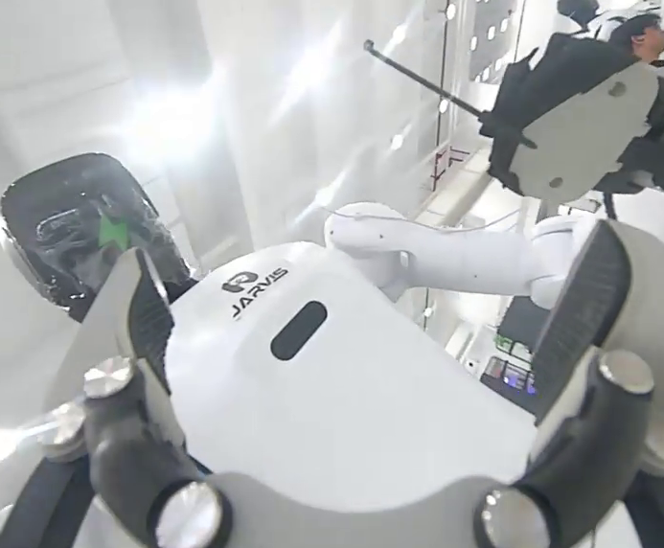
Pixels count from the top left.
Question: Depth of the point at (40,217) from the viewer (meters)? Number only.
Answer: 0.508

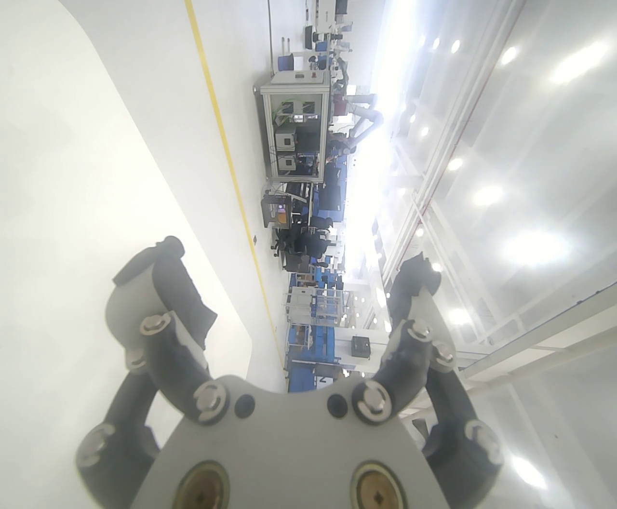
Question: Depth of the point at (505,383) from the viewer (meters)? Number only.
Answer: 4.426

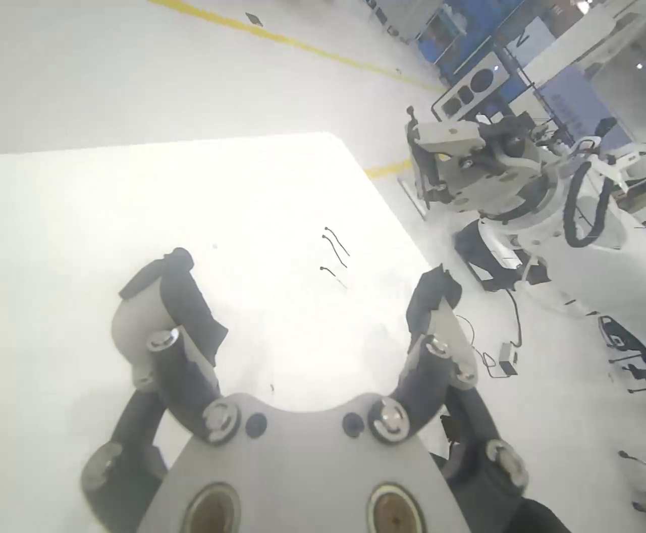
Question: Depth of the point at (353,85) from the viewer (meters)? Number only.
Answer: 2.427

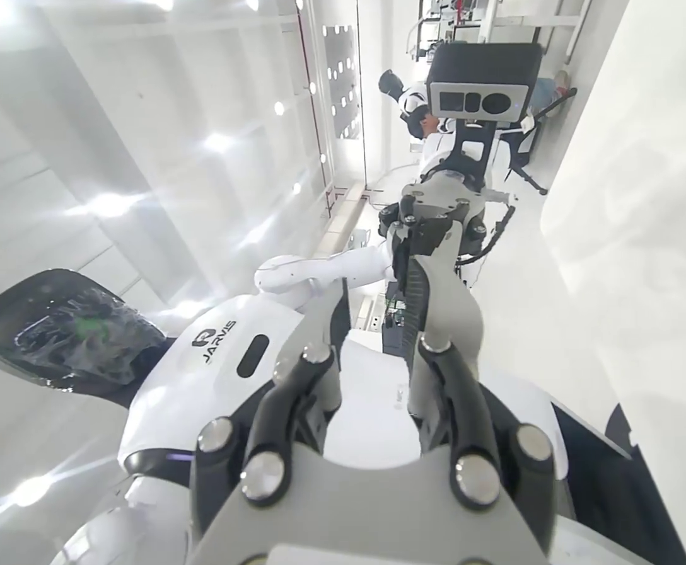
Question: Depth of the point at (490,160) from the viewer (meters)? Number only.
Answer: 0.266

